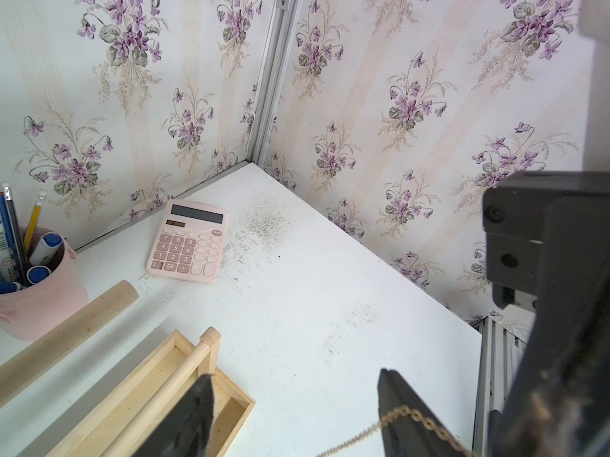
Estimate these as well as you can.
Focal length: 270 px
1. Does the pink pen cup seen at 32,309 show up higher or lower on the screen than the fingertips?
In the 2D image, the pink pen cup seen at 32,309 appears higher than the fingertips.
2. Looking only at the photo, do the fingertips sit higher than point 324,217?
No.
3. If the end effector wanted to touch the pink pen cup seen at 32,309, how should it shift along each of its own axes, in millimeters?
Move the gripper 314 mm to the left, 132 mm down and 182 mm forward.
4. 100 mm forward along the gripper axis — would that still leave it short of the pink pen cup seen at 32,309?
yes
